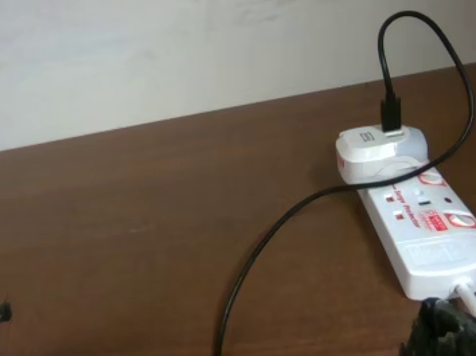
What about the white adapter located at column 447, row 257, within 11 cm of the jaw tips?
no
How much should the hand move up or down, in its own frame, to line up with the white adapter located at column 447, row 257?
down 10.6 cm
